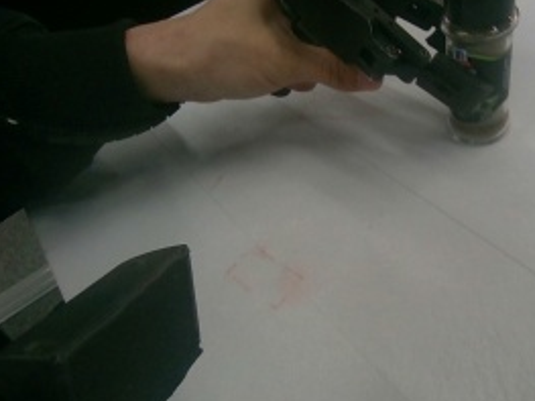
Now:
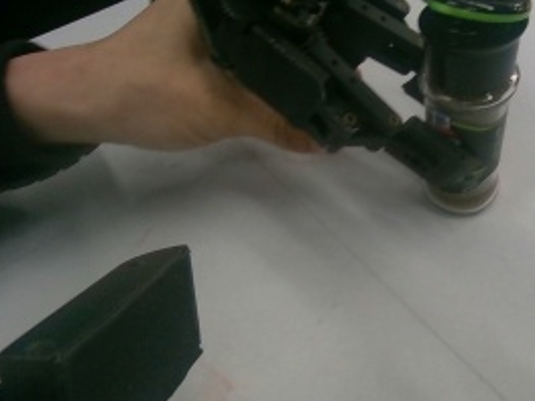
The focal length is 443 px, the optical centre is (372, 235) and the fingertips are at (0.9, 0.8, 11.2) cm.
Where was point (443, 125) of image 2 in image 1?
[462, 58]
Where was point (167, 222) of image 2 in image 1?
[236, 169]
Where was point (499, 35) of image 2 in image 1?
out of view
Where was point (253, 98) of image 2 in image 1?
[311, 47]
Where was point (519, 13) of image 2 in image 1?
out of view
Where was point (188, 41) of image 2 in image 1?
[259, 7]
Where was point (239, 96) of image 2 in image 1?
[300, 47]
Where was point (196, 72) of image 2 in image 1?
[266, 29]
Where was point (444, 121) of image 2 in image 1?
[462, 54]
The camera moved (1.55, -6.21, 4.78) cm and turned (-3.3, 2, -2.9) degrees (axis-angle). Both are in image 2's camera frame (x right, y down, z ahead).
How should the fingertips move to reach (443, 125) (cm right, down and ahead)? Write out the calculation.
Match in image 1: (462, 58)
Lens distortion: small
With the camera's turn undone = (462, 58) rotated by (3.3, -2, 2.9) degrees = (458, 34)
Shift in y = 34 - 125 = -91 px
Pixels from centre = 34 - 235 = -201 px
Depth = (focal length × move down - pixels from centre × move ahead) / shift = (443 × (-6.21) - (-201) × 4.78) / (-91) = (-2751.03 - (-960.78)) / (-91) = -1790.25 / (-91) = 19.7 cm
Right of the camera = (x - centre x) × depth / focal length = (443 - 372) × 19.7 / 443 = 3.2 cm
Down from the camera = (y - centre y) × depth / focal length = (125 - 235) × 19.7 / 443 = -4.9 cm
From the fingertips = (right, down, depth) - fingertips = (3.2, -4.9, 19.7) - (0.9, 0.8, 11.2) = (2.3, -5.7, 8.5) cm
Would the fingertips close on that exact spot? no
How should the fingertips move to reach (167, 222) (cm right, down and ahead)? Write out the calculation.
Match in image 1: (236, 169)
Lens distortion: small
With the camera's turn undone = (236, 169) rotated by (3.3, -2, 2.9) degrees = (222, 134)
Shift in y = 134 - 222 = -88 px
Pixels from centre = 134 - 235 = -101 px
Depth = (focal length × move down - pixels from centre × move ahead) / shift = (443 × (-6.21) - (-101) × 4.78) / (-88) = (-2751.03 - (-482.78)) / (-88) = -2268.25 / (-88) = 25.8 cm
Right of the camera = (x - centre x) × depth / focal length = (167 - 372) × 25.8 / 443 = -11.9 cm
Down from the camera = (y - centre y) × depth / focal length = (222 - 235) × 25.8 / 443 = -0.8 cm
From the fingertips = (right, down, depth) - fingertips = (-11.9, -0.8, 25.8) - (0.9, 0.8, 11.2) = (-12.8, -1.6, 14.6) cm
Would the fingertips close on that exact spot? no
